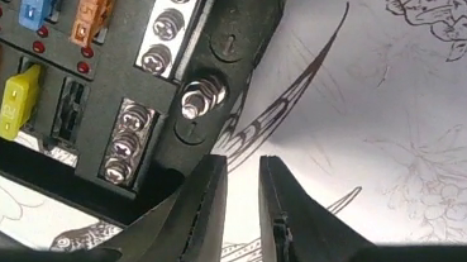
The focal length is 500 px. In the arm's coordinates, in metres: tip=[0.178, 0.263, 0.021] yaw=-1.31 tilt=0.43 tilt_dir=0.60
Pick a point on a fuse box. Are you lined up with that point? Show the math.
Fuse box: at (81, 15)
Going straight down, the gripper lands at: (239, 139)
Offset right in the picture ≈ -0.030 m
Offset up in the picture ≈ 0.051 m
Picture right, in the arm's axes = (cos(yaw), sin(yaw)) = (cos(-1.31), sin(-1.31)) = (0.258, -0.966)
Picture up, in the arm's axes = (-sin(yaw), cos(yaw)) = (0.966, 0.258)
Move = offset right · picture right + offset up · picture up = -0.030 · (0.258, -0.966) + 0.051 · (0.966, 0.258) = (0.042, 0.042) m
Target = tip + move = (0.178, 0.263) + (0.042, 0.042) = (0.220, 0.305) m
Distance to move = √(0.042² + 0.042²) = 0.059 m
Lined up (within 0.02 m)? 0.059 ≥ 0.02, so no
